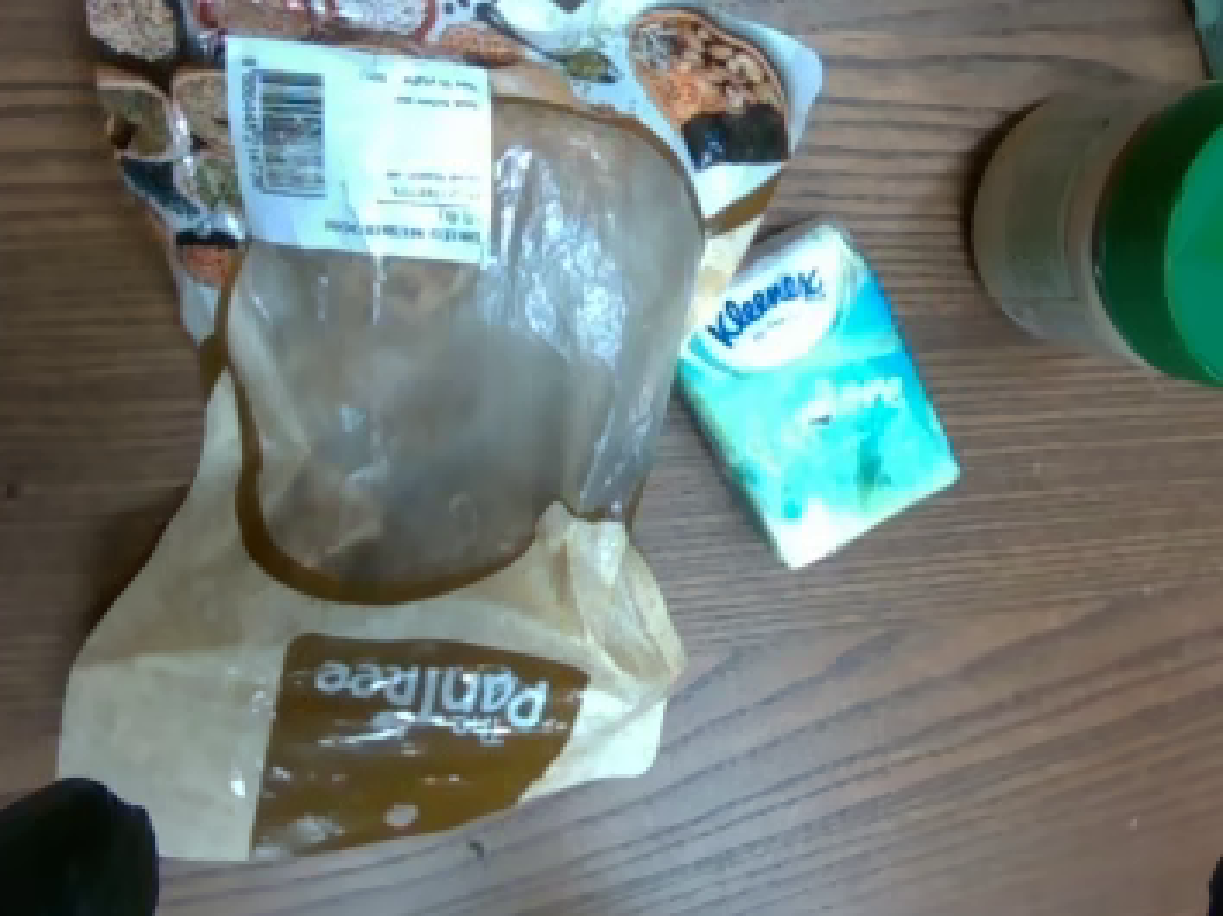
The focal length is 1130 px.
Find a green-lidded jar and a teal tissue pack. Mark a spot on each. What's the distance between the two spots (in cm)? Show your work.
Green-lidded jar: pixel (1203, 212), depth ≈ 22.5 cm
Teal tissue pack: pixel (796, 368), depth ≈ 27.3 cm
Gap in the image plane ≈ 8.2 cm
Depth gap = 27.3 - 22.5 = 4.8 cm
Straight-line distance = sqrt(gap in the image plane^2 + depth gap^2) = sqrt(8.2^2 + 4.8^2) = 9.5 cm
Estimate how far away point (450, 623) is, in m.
0.248
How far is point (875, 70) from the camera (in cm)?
28.6
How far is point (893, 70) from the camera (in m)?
0.287
